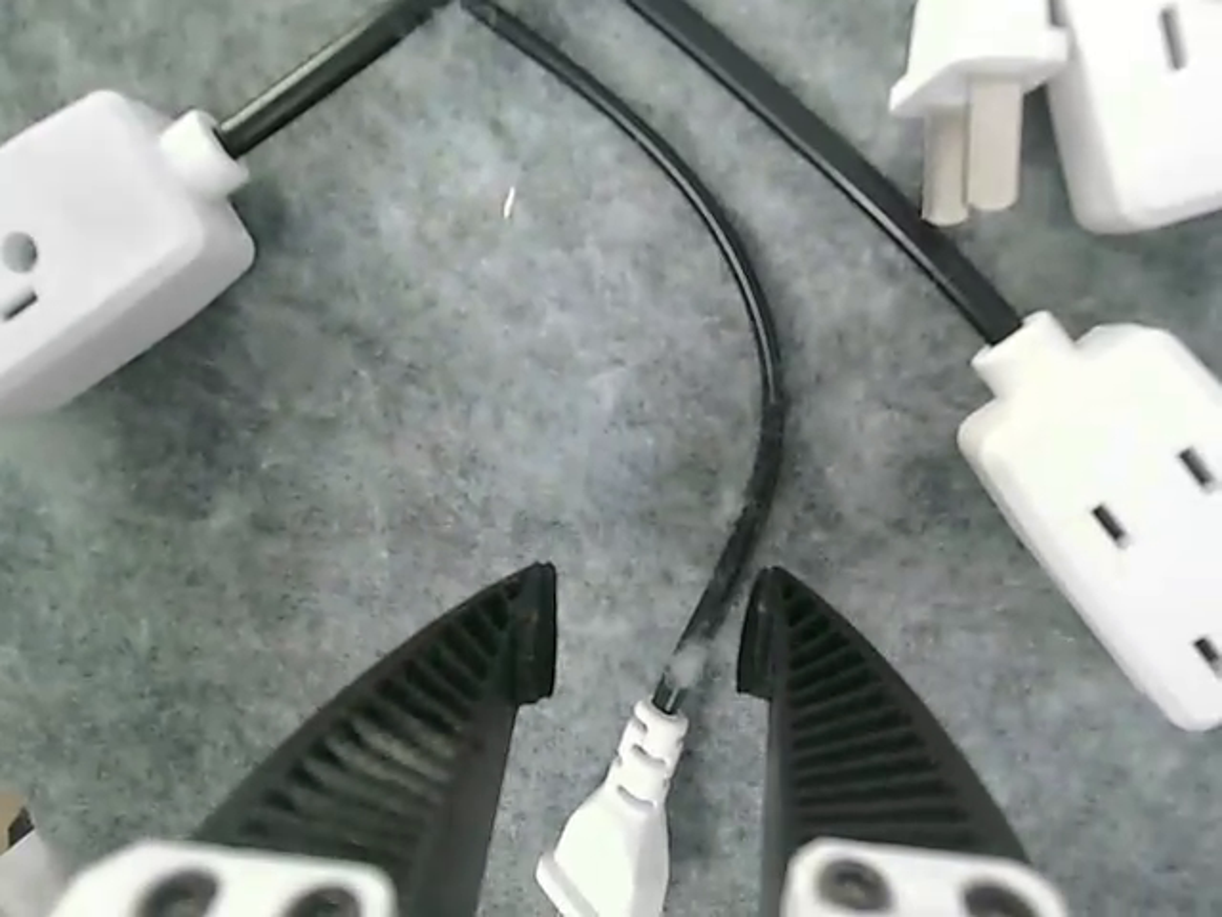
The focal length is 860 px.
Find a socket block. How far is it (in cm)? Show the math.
Pixel: (96, 251)
Endpoints: (127, 98), (127, 362)
Apparent span = 362 - 98 = 264 px
Physical span ≈ 3.9 cm
Depth = focal length * physical span / apparent span = 860 * 3.9 / 264 = 12.7 cm
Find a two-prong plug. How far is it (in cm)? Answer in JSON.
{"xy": [965, 106], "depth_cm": 10.7}
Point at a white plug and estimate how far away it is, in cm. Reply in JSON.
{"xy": [615, 849], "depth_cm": 14.2}
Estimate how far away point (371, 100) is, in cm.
13.2
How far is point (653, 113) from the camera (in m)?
0.126
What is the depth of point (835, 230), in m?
0.125
